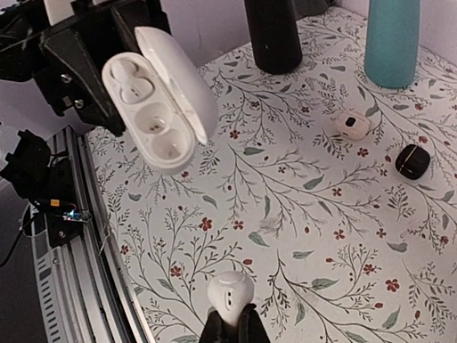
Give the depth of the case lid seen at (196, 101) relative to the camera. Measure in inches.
about 4.6 in
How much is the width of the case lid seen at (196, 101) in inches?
about 0.6 in
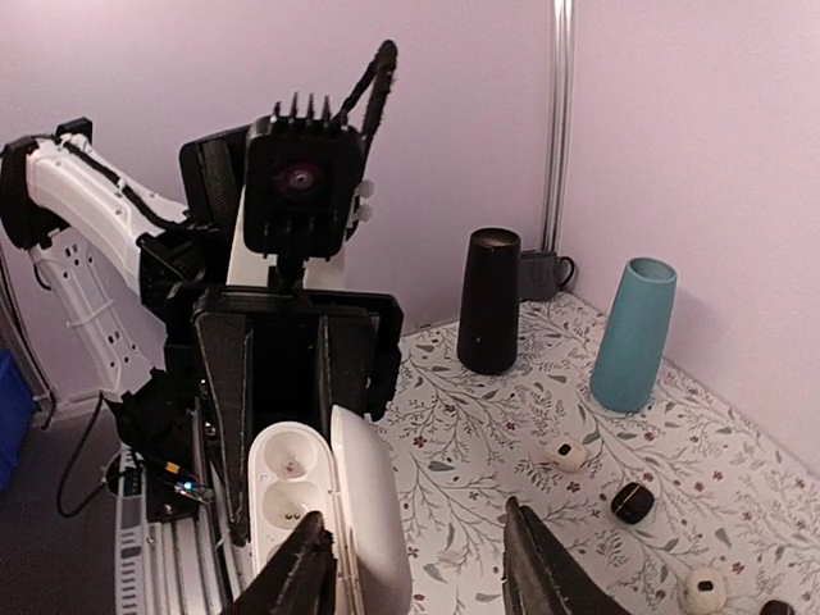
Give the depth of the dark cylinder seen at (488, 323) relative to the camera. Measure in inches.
about 24.7 in
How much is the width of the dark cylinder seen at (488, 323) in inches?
about 3.2 in
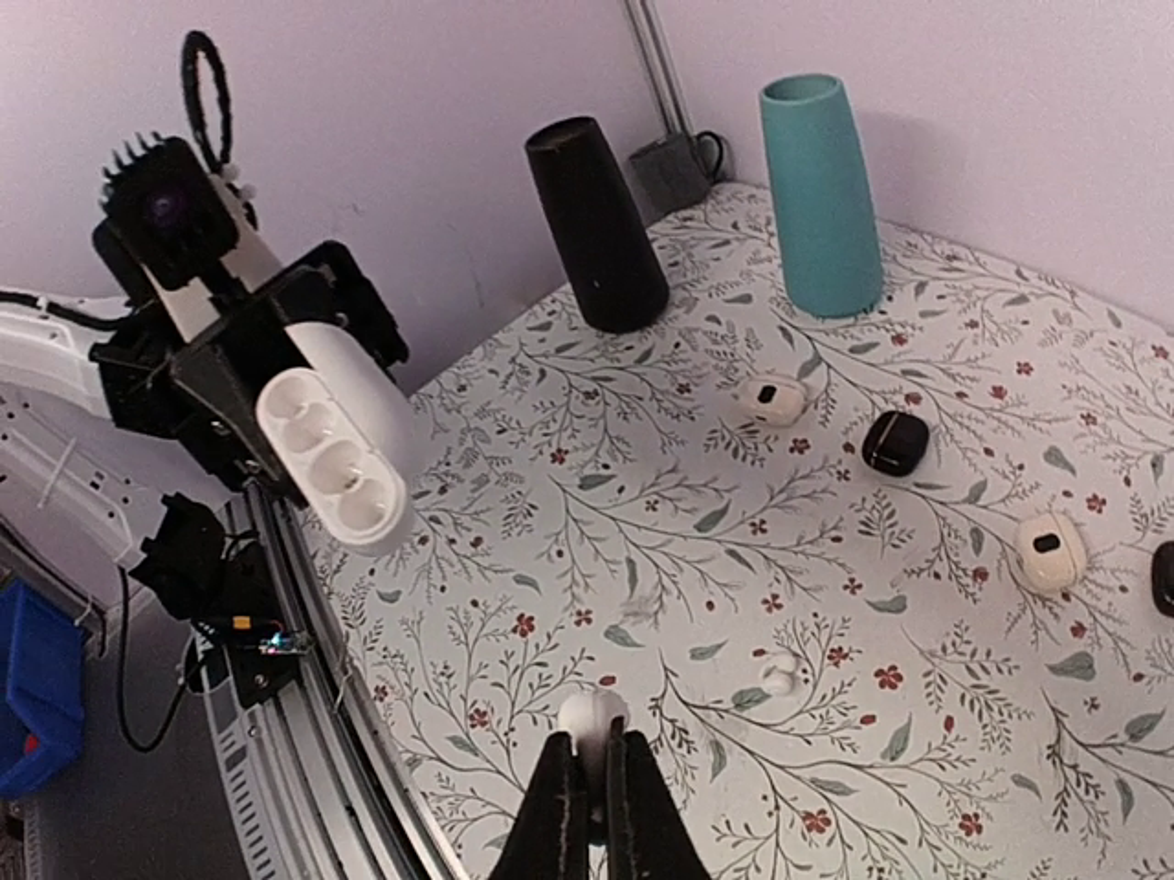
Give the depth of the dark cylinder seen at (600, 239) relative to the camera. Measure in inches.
about 22.5 in
